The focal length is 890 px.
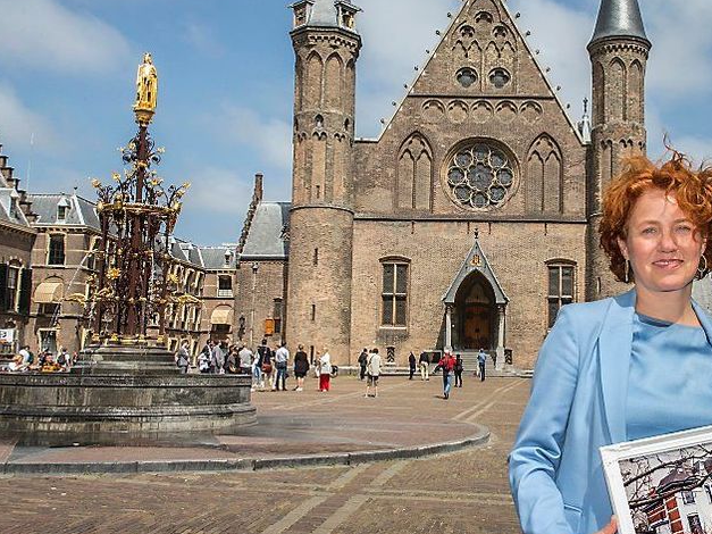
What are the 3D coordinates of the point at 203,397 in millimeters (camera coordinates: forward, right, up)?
(15001, -2482, -2138)

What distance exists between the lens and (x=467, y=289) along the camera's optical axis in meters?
44.3

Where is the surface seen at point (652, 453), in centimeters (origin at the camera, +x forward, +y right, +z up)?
(183, 62, -39)

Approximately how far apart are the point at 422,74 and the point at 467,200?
6.91 meters

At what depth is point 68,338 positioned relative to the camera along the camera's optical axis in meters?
59.0

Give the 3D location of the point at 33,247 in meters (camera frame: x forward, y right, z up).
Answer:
(57.36, -19.82, 1.24)

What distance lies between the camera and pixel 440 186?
44.9 m

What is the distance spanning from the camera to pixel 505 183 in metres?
45.0

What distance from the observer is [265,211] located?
4994cm

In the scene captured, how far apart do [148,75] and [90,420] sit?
25.2ft

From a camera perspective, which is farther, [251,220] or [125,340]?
[251,220]

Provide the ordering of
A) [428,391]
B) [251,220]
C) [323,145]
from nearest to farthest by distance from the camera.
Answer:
1. [428,391]
2. [323,145]
3. [251,220]

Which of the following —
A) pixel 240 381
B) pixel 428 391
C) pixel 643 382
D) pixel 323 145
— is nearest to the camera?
pixel 643 382

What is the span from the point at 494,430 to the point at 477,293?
91.8 feet

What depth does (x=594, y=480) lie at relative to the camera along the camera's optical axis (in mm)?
2020

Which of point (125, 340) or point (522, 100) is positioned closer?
point (125, 340)

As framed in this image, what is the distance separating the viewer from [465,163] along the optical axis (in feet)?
149

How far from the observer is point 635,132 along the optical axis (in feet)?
139

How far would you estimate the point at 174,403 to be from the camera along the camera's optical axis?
14.7 m

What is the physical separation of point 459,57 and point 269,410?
98.9 feet

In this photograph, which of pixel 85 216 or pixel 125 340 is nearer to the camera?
pixel 125 340

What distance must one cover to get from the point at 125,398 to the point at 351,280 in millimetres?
30257

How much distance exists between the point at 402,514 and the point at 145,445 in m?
5.21
